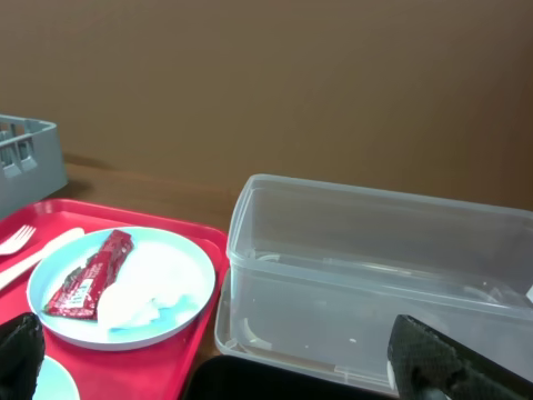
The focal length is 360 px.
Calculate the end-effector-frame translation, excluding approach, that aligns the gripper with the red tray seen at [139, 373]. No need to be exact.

Move the gripper 62 mm left and 175 mm down.

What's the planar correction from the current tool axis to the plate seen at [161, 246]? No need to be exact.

To line the gripper up with the plate seen at [161, 246] in its own frame, it should move 68 mm left and 162 mm down.

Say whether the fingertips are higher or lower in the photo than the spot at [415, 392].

In the photo, the fingertips appear higher than the spot at [415, 392].

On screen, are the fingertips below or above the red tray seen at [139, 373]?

In the photo, the fingertips are above the red tray seen at [139, 373].

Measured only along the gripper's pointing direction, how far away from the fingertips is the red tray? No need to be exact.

130 mm or so.

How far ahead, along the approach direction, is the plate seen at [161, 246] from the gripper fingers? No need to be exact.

That'd be 301 mm.

